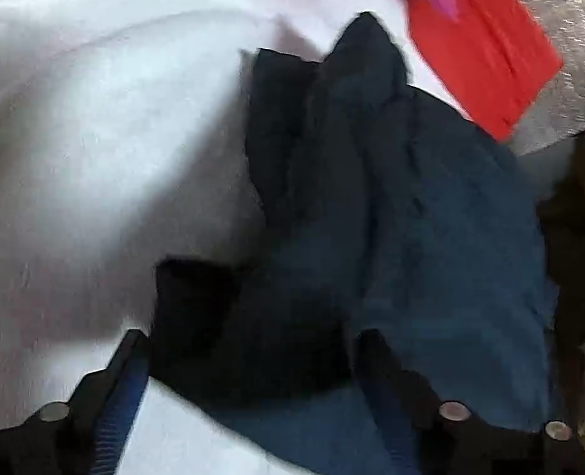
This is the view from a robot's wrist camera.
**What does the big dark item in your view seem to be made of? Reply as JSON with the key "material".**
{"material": "fabric"}

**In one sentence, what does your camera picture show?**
It shows a crumpled dark cloth item on a pale surface, with something red beyond it and gripper parts at the bottom edge.

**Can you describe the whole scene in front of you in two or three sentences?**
A rumpled, dark navy or black piece of fabric lies on a pale, whitish surface, with a bright red item near the top right. Parts of the gripper, dark with small metallic fasteners, show along the bottom edge. The image is somewhat blurry.

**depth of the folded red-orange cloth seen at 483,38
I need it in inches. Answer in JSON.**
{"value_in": 25.5}

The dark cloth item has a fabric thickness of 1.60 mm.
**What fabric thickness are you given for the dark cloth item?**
1.60 mm

